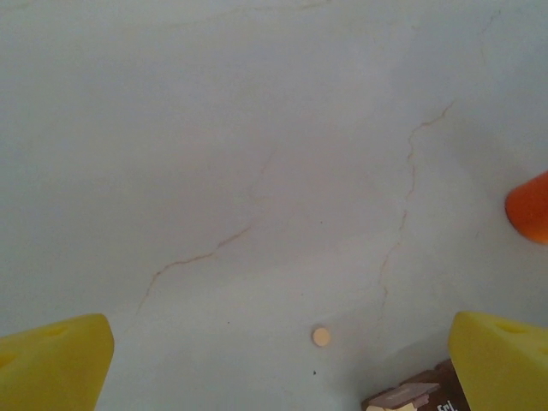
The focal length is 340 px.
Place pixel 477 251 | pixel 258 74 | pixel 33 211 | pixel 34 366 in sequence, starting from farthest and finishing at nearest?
pixel 258 74 → pixel 477 251 → pixel 33 211 → pixel 34 366

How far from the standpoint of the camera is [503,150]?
30.4 centimetres

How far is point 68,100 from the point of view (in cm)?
26.6

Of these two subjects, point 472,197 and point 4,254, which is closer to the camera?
point 4,254

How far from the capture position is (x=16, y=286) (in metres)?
0.209

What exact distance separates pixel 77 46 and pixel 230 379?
0.965 ft

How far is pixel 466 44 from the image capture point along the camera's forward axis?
355 millimetres

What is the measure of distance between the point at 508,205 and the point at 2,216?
38.2 centimetres

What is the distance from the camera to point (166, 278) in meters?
0.223

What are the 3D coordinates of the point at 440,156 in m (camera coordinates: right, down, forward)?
(0.145, -0.042, 0.292)

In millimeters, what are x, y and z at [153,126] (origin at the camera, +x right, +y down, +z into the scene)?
(-96, -62, 266)

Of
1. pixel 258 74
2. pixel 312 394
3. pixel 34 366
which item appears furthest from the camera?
pixel 258 74

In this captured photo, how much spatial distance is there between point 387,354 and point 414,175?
144 mm

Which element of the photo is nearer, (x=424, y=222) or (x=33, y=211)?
(x=33, y=211)

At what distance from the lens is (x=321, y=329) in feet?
0.725

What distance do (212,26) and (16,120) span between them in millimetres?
185

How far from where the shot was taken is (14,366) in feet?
0.204

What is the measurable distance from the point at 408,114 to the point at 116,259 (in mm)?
270

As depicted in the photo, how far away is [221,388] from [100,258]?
0.114 m

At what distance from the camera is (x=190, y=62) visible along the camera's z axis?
0.297 metres

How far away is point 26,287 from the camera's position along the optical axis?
209mm

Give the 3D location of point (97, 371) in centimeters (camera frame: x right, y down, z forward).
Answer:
(-4.7, 4.4, 8.7)

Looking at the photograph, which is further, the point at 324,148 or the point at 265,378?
the point at 324,148
